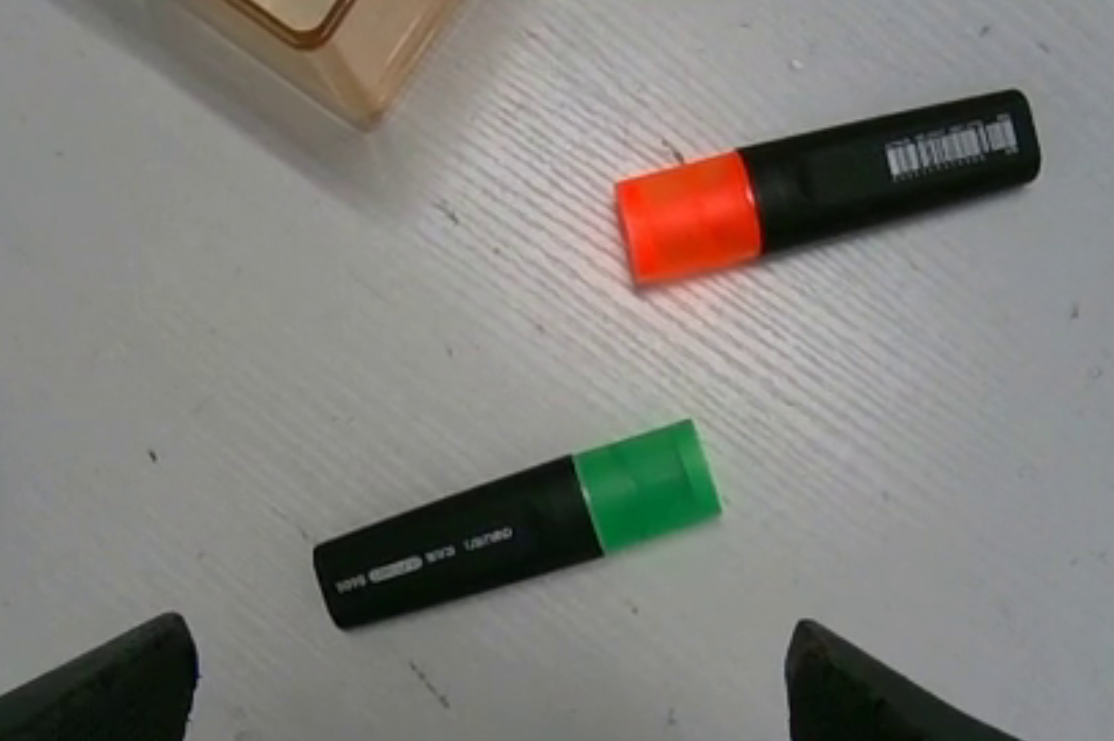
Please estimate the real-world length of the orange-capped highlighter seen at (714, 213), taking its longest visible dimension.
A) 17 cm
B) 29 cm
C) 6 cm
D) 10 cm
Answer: D)
